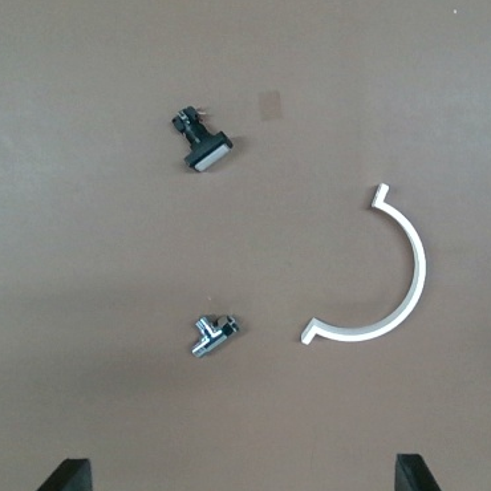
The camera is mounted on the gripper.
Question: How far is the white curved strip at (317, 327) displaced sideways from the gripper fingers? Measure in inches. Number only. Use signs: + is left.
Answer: -2.1

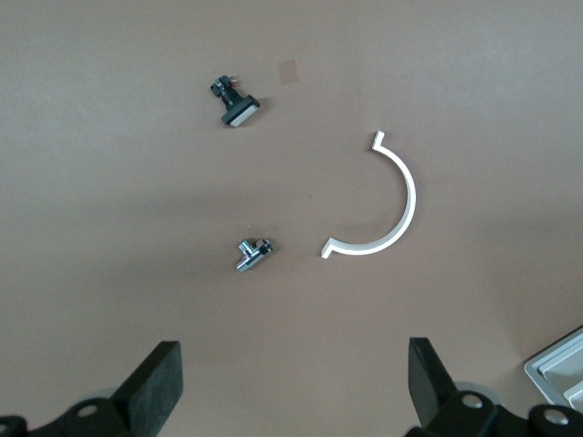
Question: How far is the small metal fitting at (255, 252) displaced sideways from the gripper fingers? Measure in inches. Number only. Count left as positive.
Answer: 3.3

